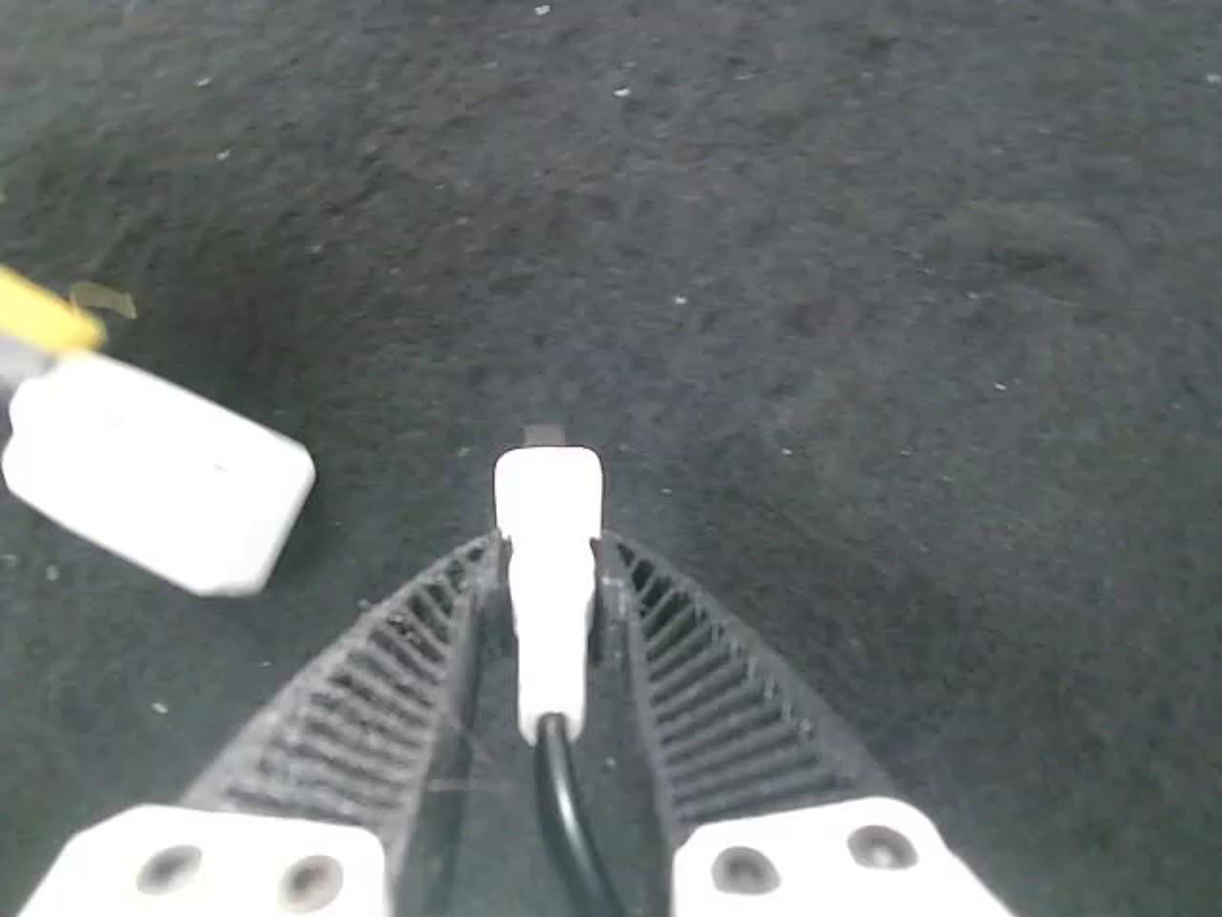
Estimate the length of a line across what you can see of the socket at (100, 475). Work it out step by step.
Physical span ≈ 3.2 cm
Opposite edges: (68, 528), (161, 379)
Apparent span = sqrt((161 - 68)^2 + (528 - 379)^2) = 176 px
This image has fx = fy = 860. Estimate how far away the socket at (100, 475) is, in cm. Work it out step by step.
Depth = focal length * physical span / apparent span = 860 * 3.2 / 176 = 15.6 cm
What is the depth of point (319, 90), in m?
0.19
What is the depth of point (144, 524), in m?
0.16
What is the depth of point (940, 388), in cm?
17.2
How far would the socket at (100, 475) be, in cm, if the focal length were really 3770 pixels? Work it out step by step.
Depth = focal length * physical span / apparent span = 3770 * 3.2 / 176 = 68.5 cm
